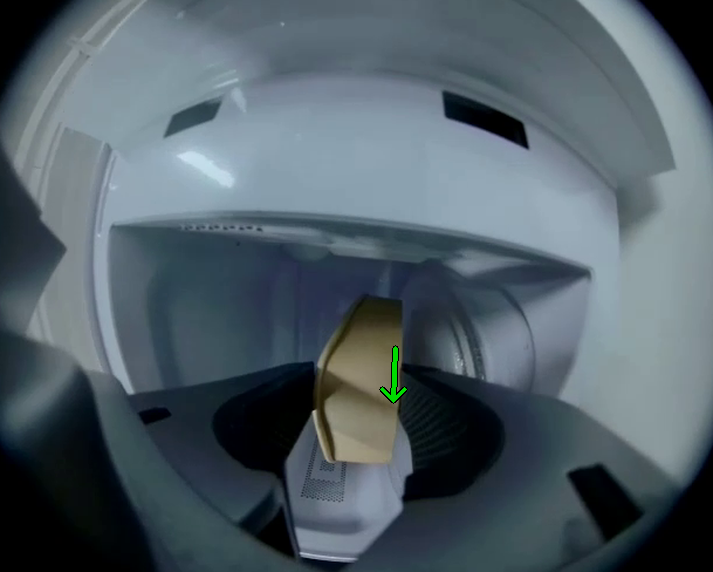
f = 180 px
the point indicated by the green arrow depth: 3.4 inches
